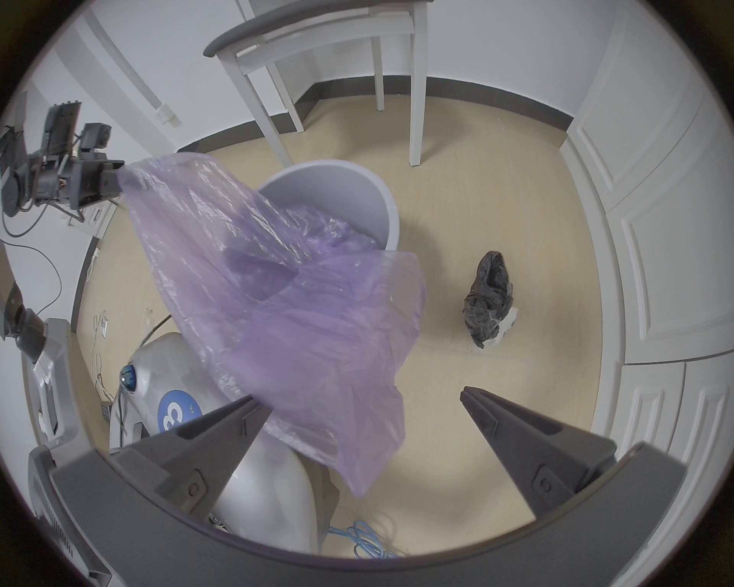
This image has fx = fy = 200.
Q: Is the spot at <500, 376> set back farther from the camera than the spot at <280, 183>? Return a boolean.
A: true
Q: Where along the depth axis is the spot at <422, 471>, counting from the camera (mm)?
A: about 320 millimeters
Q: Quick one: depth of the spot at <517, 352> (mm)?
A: about 354 millimeters
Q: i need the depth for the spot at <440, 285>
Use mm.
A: about 414 millimeters
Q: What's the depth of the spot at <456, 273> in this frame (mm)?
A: about 415 millimeters
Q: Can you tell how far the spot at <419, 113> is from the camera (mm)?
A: about 352 millimeters
